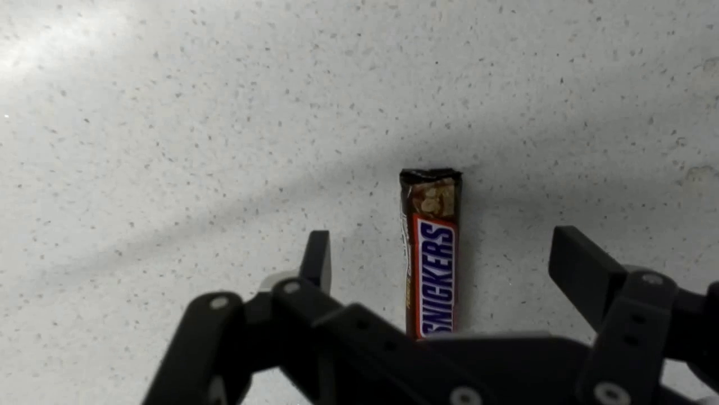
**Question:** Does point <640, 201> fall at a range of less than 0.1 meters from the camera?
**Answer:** no

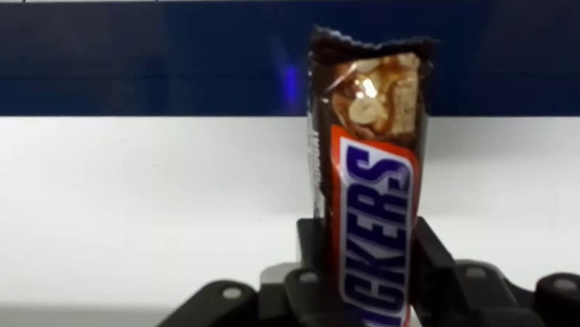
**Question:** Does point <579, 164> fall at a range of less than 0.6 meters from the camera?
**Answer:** yes

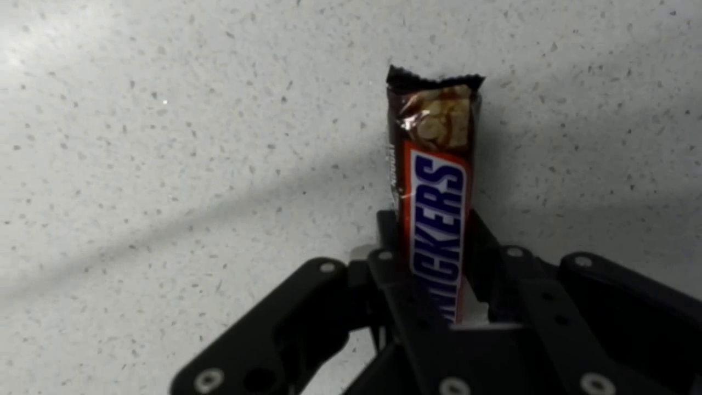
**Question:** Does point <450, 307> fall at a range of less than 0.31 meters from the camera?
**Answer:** yes

